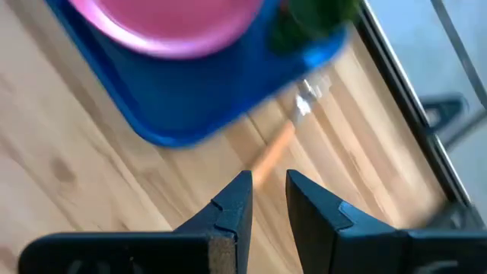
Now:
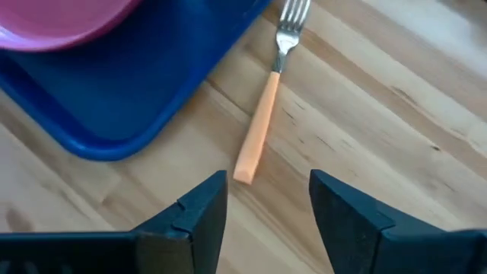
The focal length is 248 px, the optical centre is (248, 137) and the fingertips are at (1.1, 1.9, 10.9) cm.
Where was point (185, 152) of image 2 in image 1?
[215, 154]
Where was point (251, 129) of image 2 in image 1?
[265, 153]
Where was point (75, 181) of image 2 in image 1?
[122, 150]
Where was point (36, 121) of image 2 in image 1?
[112, 99]
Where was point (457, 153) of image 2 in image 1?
[367, 200]
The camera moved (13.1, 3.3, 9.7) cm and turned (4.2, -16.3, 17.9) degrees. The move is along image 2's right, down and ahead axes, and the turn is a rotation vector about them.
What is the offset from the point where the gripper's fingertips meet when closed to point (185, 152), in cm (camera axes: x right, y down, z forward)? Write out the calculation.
In image 1: (215, 154)
Lens distortion: small
With the camera's turn undone = (215, 154) rotated by (-4.2, 16.3, -17.9) degrees = (295, 171)
Parallax in x = 295 - 185 = 110 px
Pixels from centre = 295 - 248 = 47 px
Depth = (focal length * move right - pixels from centre * move ahead) / parallax = (248 * 13.1 - 47 * 9.7) / 110 = (3248.8 - 455.9) / 110 = 2792.9 / 110 = 25.4 cm
Right of the camera = (x - centre x) * depth / focal length = (185 - 248) * 25.4 / 248 = -6.5 cm
Down from the camera = (y - centre y) * depth / focal length = (152 - 137) * 25.4 / 248 = 1.5 cm
Offset = (right, down, depth) - fingertips = (-6.5, 1.5, 25.4) - (1.1, 1.9, 10.9) = (-7.6, -0.4, 14.5) cm
Between the fingers? no
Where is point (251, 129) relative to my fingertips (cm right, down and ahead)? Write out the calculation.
In image 1: (265, 153)
Lens distortion: small
With the camera's turn undone = (265, 153) rotated by (-4.2, 16.3, -17.9) degrees = (346, 155)
Parallax in x = 346 - 251 = 95 px
Pixels from centre = 346 - 248 = 98 px
Depth = (focal length * move right - pixels from centre * move ahead) / parallax = (248 * 13.1 - 98 * 9.7) / 95 = (3248.8 - 950.6) / 95 = 2298.2 / 95 = 24.2 cm
Right of the camera = (x - centre x) * depth / focal length = (251 - 248) * 24.2 / 248 = 0.3 cm
Down from the camera = (y - centre y) * depth / focal length = (129 - 137) * 24.2 / 248 = -0.8 cm
Offset = (right, down, depth) - fingertips = (0.3, -0.8, 24.2) - (1.1, 1.9, 10.9) = (-0.8, -2.7, 13.3) cm
Between the fingers? no
